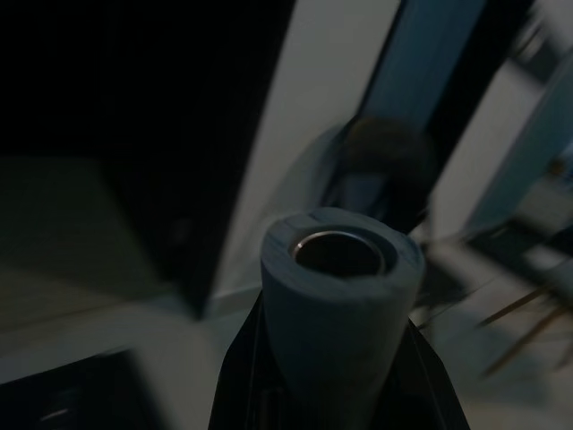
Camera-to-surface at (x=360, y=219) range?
around 76 mm
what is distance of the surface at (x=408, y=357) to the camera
around 70 mm
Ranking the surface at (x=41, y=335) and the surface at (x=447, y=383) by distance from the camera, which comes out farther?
the surface at (x=41, y=335)
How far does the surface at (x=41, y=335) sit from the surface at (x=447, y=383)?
around 1059 mm
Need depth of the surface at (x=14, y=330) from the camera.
around 878 mm
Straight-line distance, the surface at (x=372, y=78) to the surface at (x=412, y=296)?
around 1024 mm
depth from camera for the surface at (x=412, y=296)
around 63 mm
